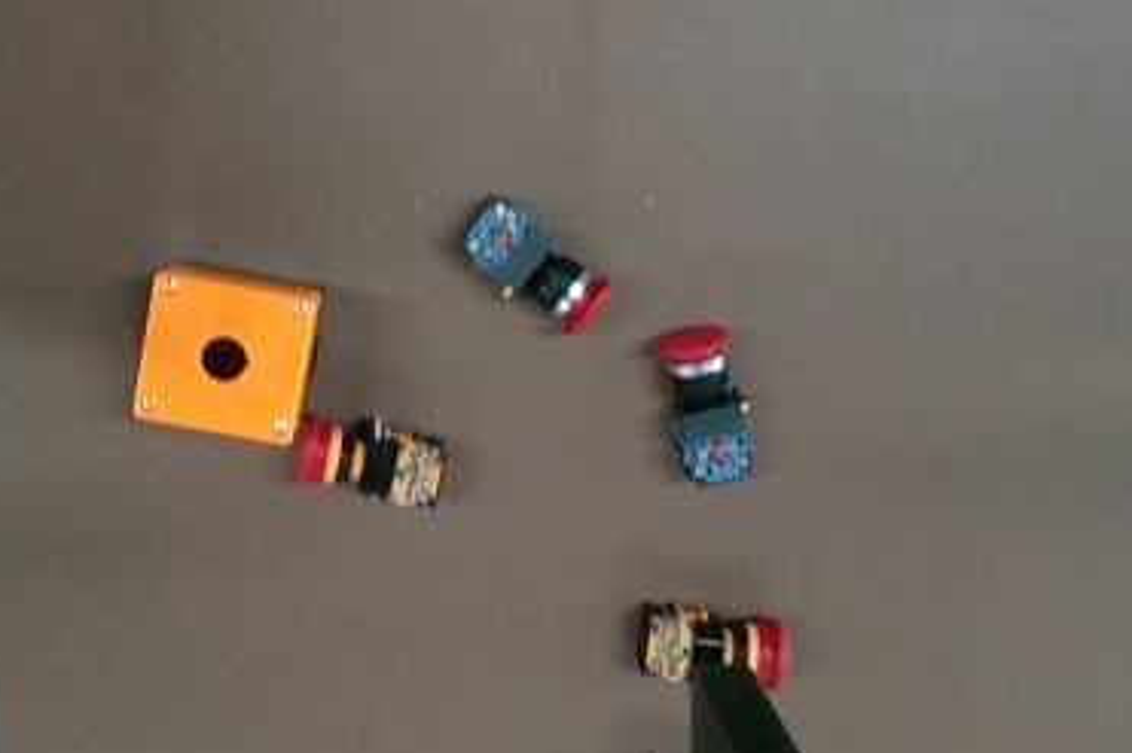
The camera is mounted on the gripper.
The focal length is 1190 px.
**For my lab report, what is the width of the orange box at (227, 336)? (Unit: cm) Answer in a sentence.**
To grasp the orange box at (227, 336), the gripper must open about 7.8cm.

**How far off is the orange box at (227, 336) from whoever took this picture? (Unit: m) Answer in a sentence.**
The orange box at (227, 336) has a depth from the camera of 0.566m.

